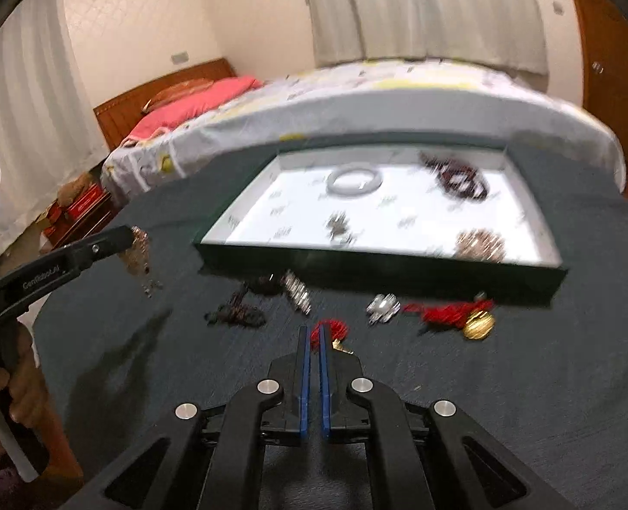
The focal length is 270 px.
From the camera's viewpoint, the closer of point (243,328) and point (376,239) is point (243,328).
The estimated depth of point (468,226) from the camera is 22 cm.
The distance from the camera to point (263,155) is 52 cm.
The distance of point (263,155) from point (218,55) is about 216 cm.
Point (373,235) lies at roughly 24 cm from the camera.
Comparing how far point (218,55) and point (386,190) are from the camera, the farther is point (218,55).
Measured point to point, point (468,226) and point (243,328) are 22 cm apart.
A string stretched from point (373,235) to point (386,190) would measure 8 cm.
